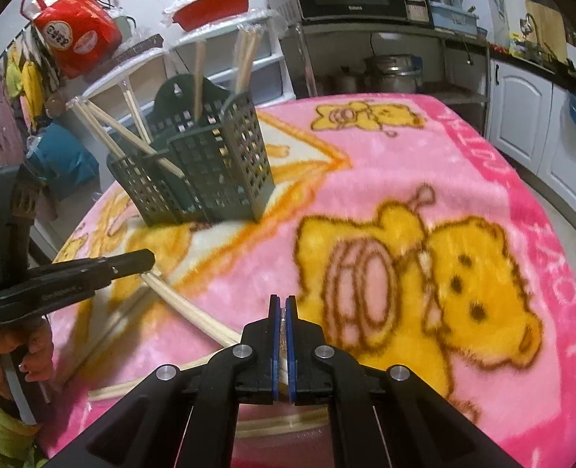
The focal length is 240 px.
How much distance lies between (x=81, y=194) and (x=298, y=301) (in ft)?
4.32

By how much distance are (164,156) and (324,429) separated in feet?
0.84

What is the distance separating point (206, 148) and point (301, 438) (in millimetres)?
224

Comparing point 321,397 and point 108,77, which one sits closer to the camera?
point 321,397

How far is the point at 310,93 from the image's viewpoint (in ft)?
2.38

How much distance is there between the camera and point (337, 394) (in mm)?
60

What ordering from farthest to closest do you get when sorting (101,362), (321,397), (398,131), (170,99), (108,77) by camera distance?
(108,77) → (398,131) → (170,99) → (101,362) → (321,397)

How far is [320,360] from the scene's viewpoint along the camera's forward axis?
0.07 metres

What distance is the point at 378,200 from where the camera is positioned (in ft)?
0.74

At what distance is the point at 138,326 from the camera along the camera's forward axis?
182 millimetres

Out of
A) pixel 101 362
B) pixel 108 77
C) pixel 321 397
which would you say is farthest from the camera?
pixel 108 77

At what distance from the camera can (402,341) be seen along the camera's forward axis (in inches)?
5.17

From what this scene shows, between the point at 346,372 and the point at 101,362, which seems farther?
the point at 101,362

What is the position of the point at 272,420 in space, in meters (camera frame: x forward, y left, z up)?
(0.111, 0.008, -0.108)

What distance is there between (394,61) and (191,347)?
1078mm

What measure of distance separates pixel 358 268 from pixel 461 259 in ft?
0.29

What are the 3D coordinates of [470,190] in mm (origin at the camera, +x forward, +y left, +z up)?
(193, -185, 46)

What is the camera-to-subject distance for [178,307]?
160 millimetres

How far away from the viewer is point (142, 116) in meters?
0.26

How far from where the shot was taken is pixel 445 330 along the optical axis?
0.13 metres

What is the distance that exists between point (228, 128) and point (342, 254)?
138mm

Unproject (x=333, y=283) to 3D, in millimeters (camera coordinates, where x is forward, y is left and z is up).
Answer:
(176, -34, -36)

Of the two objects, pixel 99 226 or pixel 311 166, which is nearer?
pixel 311 166
